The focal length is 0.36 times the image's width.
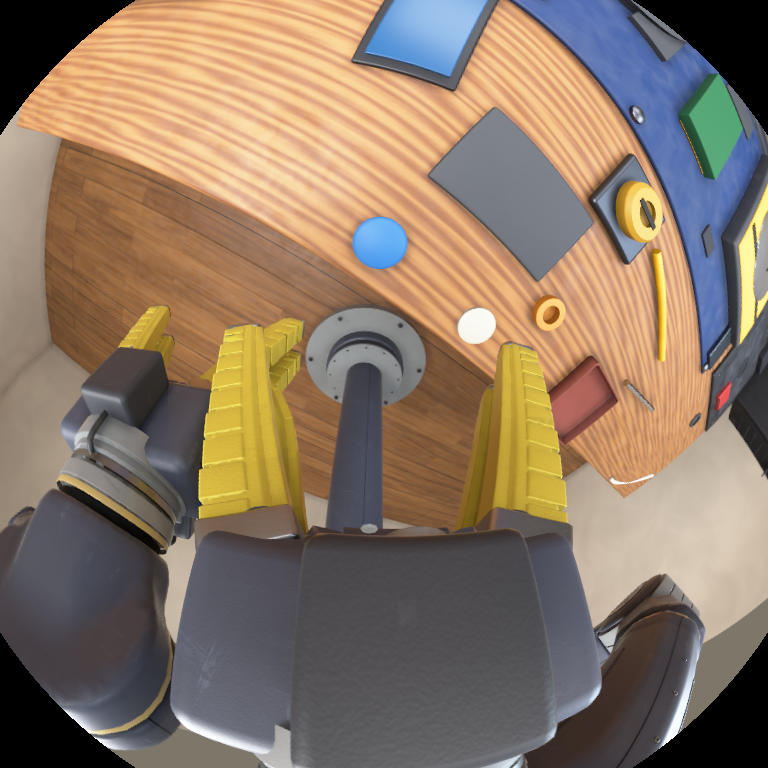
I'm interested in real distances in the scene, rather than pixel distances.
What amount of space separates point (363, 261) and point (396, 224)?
5.9cm

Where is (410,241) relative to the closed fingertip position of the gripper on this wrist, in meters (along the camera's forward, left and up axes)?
(0.148, -0.032, 0.157)

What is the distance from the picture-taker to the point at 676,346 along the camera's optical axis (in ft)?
1.20

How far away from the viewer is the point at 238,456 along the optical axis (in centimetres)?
6.5

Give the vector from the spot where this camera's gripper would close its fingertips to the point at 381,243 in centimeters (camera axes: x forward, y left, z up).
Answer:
(14.0, 0.2, 14.9)

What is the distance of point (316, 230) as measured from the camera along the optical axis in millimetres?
283

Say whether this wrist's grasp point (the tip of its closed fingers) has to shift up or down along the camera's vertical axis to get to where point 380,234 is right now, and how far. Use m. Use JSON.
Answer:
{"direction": "up", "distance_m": 0.157}

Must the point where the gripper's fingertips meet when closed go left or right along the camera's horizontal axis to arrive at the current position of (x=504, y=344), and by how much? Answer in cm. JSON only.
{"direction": "right", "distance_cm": 6.4}

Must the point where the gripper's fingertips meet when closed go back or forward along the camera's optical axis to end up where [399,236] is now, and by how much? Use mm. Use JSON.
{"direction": "forward", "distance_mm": 135}

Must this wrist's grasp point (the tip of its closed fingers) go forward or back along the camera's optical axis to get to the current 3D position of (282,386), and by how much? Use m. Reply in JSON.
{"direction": "forward", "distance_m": 0.053}

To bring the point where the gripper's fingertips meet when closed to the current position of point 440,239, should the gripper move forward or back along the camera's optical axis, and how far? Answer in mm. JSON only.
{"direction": "forward", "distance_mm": 145}

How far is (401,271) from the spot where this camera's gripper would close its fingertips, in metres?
0.21

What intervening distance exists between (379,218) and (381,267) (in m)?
0.06

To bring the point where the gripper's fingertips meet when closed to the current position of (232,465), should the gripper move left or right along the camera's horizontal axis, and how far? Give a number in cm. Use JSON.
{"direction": "left", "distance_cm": 3.9}

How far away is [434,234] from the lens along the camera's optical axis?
288 millimetres

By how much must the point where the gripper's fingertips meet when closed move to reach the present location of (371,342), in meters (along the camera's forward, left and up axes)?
(0.919, 0.048, 0.151)

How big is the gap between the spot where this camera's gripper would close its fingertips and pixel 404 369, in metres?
1.10

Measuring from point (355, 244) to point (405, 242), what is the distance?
5.7 centimetres

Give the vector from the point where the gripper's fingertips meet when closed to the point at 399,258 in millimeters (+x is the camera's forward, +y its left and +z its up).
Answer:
(152, -19, 135)

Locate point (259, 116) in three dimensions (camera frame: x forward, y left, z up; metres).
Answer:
(0.184, 0.142, 0.304)
